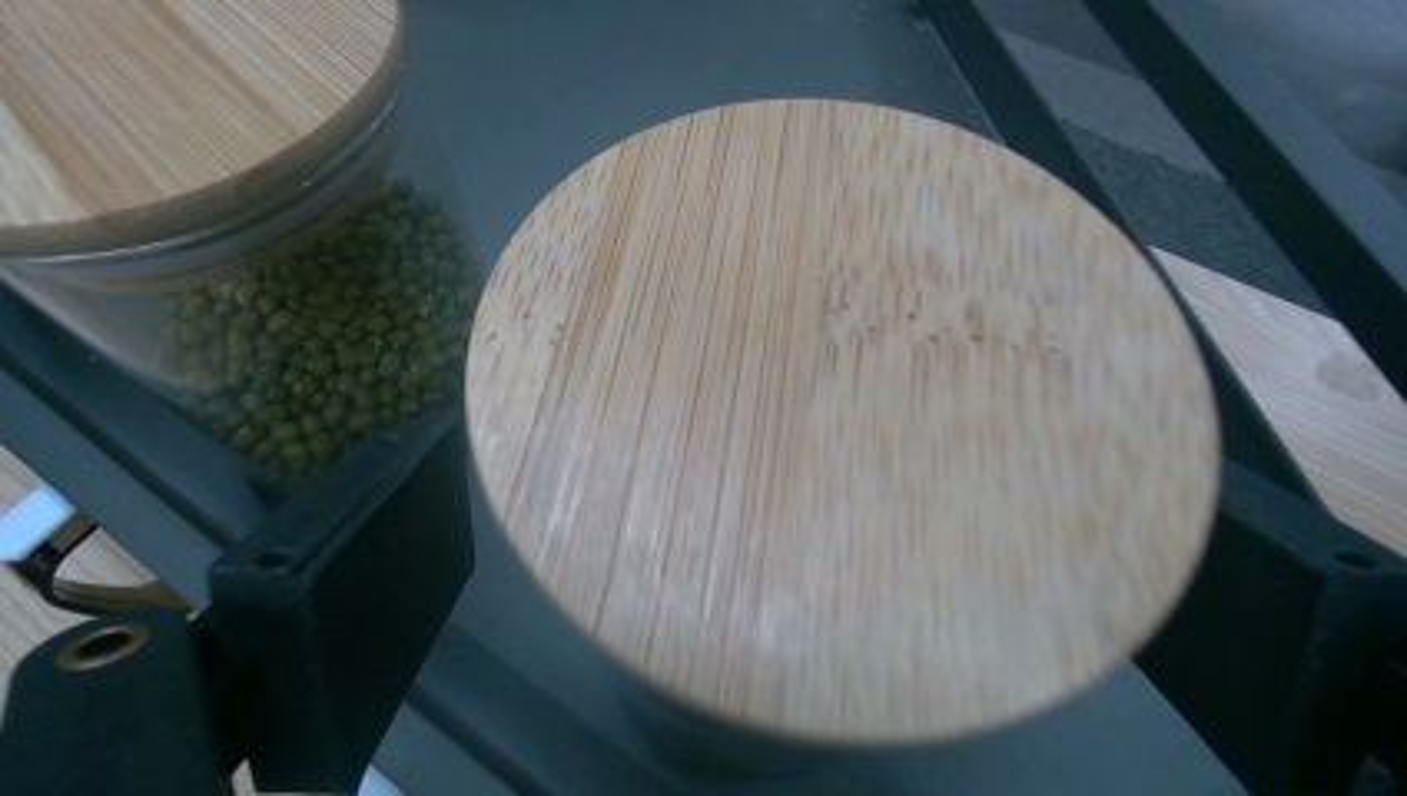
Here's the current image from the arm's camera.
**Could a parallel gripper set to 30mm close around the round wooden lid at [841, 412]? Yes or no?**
No.

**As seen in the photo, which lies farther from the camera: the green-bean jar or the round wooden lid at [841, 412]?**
green-bean jar

